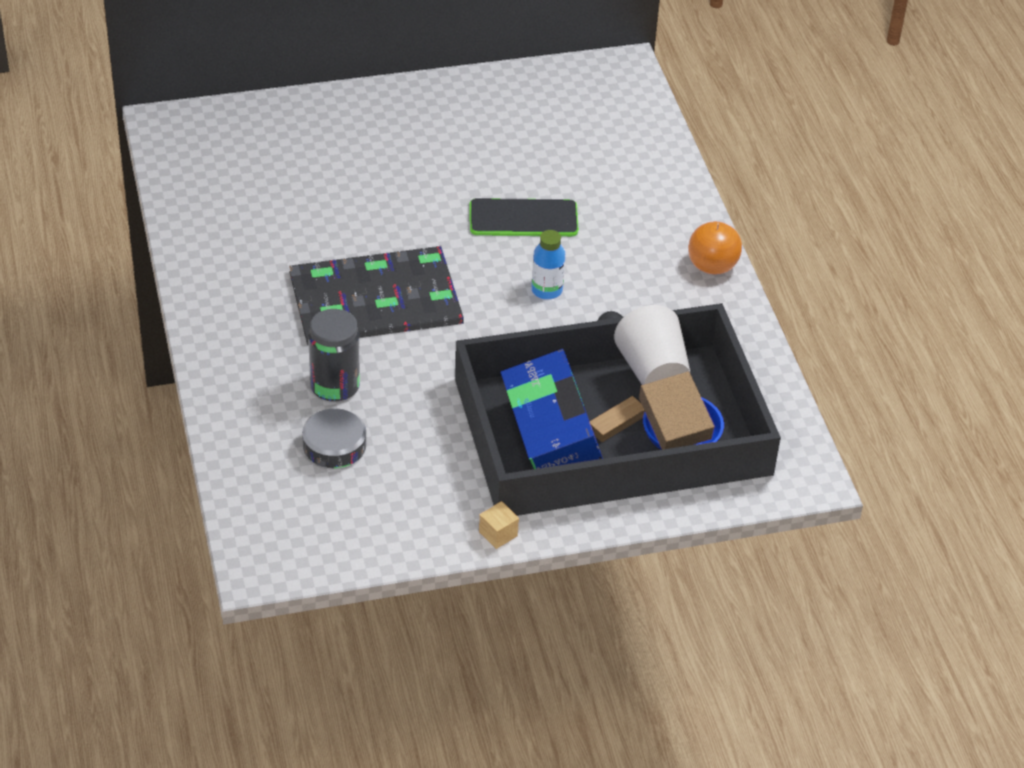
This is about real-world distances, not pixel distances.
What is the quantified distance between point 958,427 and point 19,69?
1.998 metres

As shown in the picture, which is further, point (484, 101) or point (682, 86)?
point (682, 86)

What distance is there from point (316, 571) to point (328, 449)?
0.597 feet

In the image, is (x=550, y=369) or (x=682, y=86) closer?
(x=550, y=369)

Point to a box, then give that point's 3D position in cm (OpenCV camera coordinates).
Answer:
[676, 411], at (21.7, 3.6, 298.8)

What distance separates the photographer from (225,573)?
287.5cm

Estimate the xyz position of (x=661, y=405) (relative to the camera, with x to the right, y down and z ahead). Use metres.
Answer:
(0.197, 0.028, 2.992)

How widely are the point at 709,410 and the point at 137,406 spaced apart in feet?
4.128

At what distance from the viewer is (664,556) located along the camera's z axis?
373.7 centimetres

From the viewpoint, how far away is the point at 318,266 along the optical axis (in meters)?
3.260

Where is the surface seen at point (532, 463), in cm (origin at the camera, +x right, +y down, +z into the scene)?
(2.7, 10.4, 295.4)

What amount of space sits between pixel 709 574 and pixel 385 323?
0.831 meters

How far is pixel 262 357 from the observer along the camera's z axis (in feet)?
10.319

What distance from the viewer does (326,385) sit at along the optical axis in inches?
120.58

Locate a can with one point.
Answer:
(334,438)

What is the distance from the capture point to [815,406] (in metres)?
3.121

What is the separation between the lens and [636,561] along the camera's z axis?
12.229 feet

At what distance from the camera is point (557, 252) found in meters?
3.197

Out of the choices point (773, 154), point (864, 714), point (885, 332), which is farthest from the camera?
point (773, 154)
